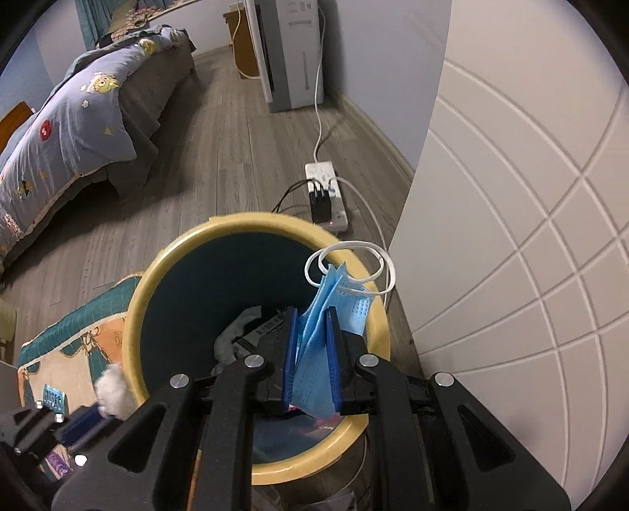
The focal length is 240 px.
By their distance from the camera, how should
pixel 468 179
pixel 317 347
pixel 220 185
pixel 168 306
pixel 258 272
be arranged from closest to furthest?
pixel 317 347
pixel 468 179
pixel 168 306
pixel 258 272
pixel 220 185

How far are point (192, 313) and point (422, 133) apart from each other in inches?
21.53

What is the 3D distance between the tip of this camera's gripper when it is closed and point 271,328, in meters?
0.275

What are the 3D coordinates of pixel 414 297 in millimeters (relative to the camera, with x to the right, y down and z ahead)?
(172, 67, 373)

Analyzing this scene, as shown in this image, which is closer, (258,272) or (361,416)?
(361,416)

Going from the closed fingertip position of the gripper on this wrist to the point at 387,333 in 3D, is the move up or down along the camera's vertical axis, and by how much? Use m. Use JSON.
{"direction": "down", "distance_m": 0.023}

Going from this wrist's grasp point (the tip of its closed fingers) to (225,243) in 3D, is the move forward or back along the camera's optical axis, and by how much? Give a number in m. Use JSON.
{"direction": "forward", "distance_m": 0.121}

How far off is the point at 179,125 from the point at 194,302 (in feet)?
3.510

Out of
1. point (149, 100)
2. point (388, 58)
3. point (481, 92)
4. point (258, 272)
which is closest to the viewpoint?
point (481, 92)

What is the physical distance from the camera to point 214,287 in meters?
0.289

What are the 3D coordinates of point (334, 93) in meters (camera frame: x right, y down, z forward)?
(0.094, -0.657, 0.809)

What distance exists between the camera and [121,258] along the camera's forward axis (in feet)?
1.839

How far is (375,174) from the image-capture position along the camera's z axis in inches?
24.81

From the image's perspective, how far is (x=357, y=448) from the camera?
321mm

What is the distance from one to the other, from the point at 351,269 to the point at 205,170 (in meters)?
0.694

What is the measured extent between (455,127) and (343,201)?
0.415m

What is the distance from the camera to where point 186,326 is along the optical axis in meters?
0.273

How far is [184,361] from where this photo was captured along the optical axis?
0.258m

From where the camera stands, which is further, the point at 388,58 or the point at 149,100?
the point at 149,100

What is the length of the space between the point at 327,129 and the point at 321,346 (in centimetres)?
81.7

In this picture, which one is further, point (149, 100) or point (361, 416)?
point (149, 100)

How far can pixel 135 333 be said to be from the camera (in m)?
0.190

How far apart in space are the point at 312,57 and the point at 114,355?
1010 mm

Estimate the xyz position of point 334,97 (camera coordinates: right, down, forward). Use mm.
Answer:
(93, -648, 823)

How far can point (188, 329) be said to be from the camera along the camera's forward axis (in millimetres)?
277

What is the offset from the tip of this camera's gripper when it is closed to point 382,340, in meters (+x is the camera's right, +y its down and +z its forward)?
(0.053, 0.027, 0.043)

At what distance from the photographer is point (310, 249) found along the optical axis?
234mm
